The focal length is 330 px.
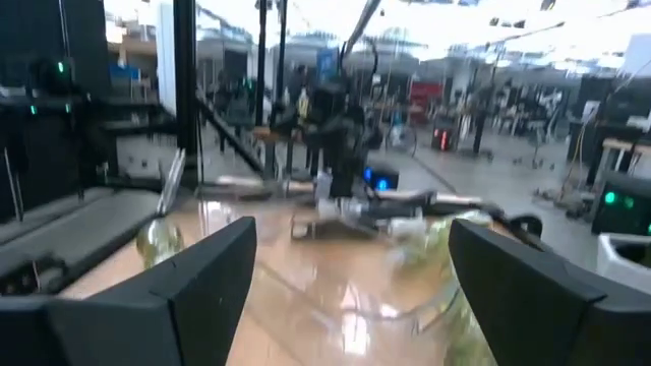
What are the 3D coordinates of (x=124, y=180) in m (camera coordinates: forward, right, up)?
(0.748, -0.454, 0.007)

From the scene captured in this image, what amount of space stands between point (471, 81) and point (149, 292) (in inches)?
174.80

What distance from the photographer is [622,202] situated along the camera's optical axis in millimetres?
2521

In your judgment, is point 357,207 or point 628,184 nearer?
point 357,207

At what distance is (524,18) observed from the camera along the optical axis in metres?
3.70

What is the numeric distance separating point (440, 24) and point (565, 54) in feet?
4.71

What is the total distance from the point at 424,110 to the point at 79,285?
4019 mm

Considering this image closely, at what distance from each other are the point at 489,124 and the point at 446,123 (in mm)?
547

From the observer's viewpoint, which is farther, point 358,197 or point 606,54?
point 606,54

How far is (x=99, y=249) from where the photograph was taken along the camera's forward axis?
46.9 centimetres

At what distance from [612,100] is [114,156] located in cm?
390.8

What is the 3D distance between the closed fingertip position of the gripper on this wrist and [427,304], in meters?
0.34

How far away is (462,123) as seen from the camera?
4.04m

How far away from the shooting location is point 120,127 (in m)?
0.82

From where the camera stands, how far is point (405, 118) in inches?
157.40

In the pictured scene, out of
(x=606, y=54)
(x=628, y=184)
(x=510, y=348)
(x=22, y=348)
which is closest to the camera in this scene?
(x=22, y=348)

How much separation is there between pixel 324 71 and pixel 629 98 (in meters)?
3.64

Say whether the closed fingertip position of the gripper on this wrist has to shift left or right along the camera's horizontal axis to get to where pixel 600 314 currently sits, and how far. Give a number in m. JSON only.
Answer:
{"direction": "right", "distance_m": 0.036}

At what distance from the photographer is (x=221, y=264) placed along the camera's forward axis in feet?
0.25

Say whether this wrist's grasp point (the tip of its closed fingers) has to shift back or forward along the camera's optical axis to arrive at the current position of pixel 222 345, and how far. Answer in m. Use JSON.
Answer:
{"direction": "back", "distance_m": 0.029}

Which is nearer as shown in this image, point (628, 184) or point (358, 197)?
point (358, 197)

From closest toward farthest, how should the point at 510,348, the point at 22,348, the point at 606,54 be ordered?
the point at 22,348
the point at 510,348
the point at 606,54

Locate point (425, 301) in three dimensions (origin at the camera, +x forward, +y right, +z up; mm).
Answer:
(402, 122, -143)

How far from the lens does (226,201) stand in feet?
2.16

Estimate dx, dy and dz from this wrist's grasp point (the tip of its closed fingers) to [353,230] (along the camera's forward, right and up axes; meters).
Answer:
(0.461, 0.038, -0.061)

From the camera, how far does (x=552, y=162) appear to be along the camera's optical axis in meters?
3.91

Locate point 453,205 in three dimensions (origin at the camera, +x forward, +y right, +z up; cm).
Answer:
(68.8, 26.6, -4.6)
